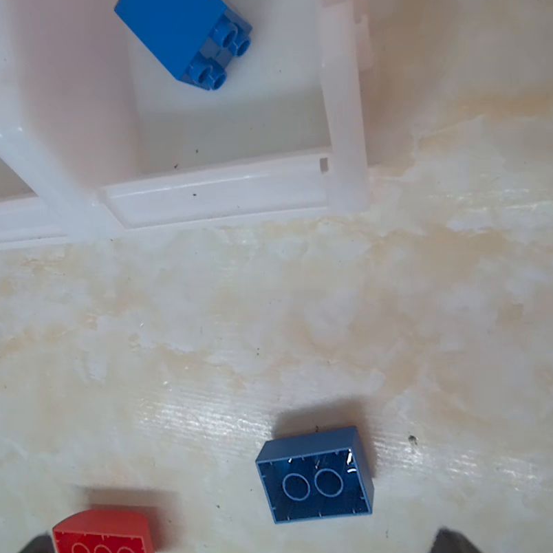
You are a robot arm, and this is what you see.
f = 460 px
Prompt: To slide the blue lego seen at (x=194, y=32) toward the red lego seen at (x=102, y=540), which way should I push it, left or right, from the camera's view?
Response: left

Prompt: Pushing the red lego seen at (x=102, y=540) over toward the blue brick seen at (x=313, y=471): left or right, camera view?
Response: right

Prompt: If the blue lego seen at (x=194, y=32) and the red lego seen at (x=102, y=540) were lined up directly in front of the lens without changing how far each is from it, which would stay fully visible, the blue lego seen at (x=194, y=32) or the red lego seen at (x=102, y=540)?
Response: the blue lego

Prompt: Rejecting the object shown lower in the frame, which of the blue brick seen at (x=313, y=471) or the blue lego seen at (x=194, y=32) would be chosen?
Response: the blue lego

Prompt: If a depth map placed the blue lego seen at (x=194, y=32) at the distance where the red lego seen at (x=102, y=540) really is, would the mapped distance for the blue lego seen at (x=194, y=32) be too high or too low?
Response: too high

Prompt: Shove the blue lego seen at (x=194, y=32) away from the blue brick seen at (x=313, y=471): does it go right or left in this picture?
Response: left

